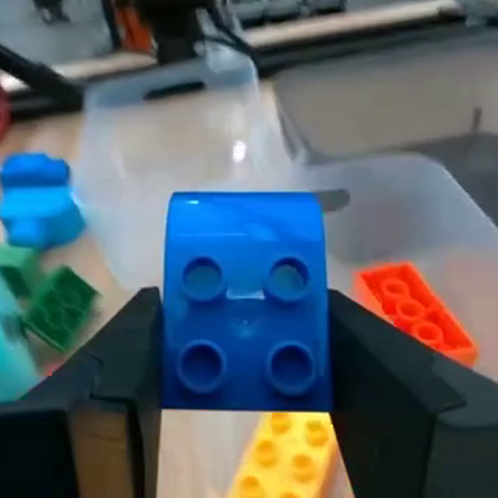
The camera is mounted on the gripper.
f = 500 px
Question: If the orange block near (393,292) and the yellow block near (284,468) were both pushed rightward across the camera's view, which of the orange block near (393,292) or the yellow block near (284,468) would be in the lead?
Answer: the orange block

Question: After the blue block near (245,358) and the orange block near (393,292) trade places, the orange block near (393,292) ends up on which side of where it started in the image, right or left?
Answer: left

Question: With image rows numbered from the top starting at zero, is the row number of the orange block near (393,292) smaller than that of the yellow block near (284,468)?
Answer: yes

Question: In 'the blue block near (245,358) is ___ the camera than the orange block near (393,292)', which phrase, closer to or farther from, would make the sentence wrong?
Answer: farther from

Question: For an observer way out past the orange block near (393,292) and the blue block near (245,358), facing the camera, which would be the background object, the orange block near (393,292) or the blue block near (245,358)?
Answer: the blue block

